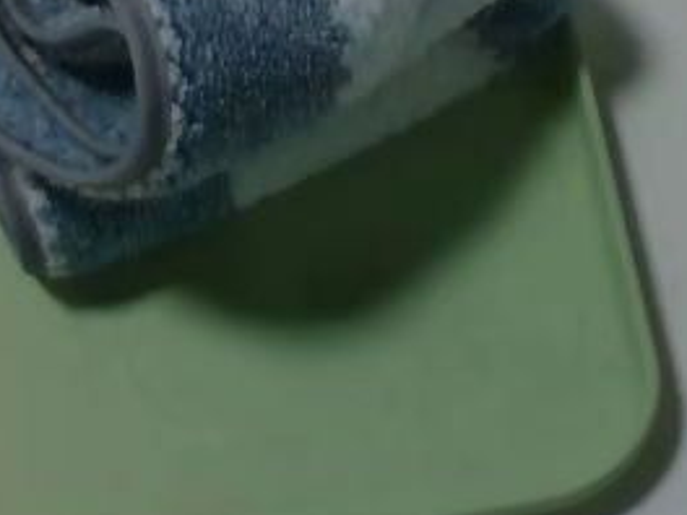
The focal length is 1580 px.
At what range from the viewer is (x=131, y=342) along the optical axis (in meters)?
0.435

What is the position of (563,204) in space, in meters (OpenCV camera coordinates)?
(0.061, -0.015, 0.434)

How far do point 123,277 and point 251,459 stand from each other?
7.1 centimetres

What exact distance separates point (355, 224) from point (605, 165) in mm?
72

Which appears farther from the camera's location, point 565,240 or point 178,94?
point 565,240

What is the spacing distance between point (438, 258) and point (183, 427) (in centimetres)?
8.1

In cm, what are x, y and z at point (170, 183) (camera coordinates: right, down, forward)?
(-4.1, -1.8, 38.9)

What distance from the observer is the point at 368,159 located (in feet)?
1.494

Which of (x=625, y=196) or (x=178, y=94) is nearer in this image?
(x=178, y=94)

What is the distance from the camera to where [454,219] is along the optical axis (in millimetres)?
438

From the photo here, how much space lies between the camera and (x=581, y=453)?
1.283 feet

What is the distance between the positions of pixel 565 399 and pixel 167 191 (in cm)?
11.2

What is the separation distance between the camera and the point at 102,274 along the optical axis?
1.476ft

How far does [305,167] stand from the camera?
438 millimetres

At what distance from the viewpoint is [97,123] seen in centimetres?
41.0

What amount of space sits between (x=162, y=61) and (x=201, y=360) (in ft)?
0.299

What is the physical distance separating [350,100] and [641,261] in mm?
90

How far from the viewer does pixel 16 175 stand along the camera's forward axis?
0.427 meters

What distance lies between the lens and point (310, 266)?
17.25 inches

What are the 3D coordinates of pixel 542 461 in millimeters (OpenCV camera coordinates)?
(49, 51, 392)
